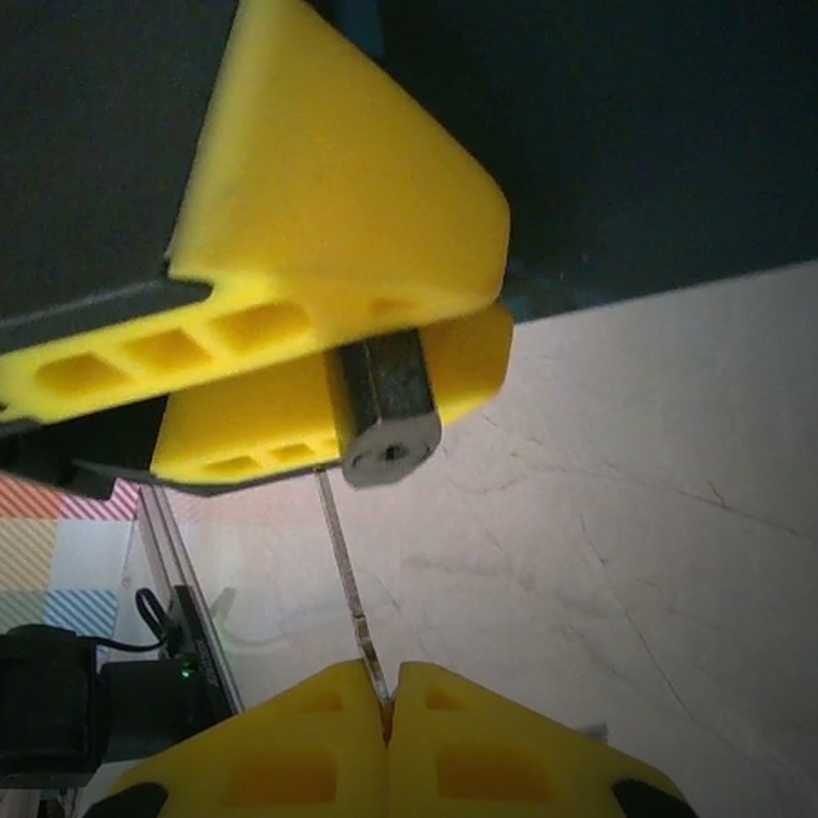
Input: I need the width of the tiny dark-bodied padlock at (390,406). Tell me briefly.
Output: Approximately 1.1 centimetres.
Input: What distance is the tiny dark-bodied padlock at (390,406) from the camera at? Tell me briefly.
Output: 8.9 centimetres, roughly.
